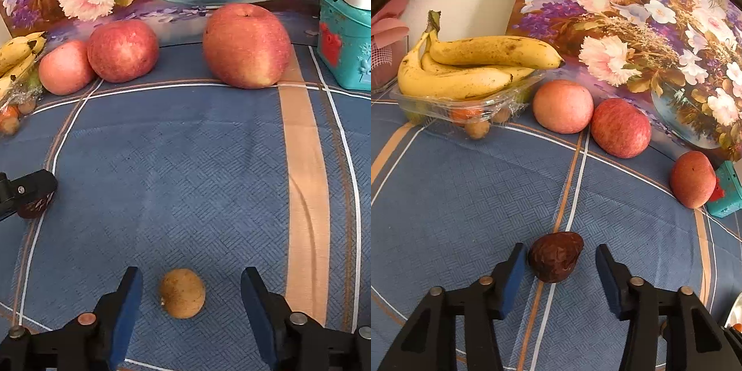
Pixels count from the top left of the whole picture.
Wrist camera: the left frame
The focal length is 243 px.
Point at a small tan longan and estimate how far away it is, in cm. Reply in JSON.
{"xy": [182, 293], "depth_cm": 11.7}
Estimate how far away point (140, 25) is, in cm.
18.5
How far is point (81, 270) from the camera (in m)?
0.155
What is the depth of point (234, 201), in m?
0.146
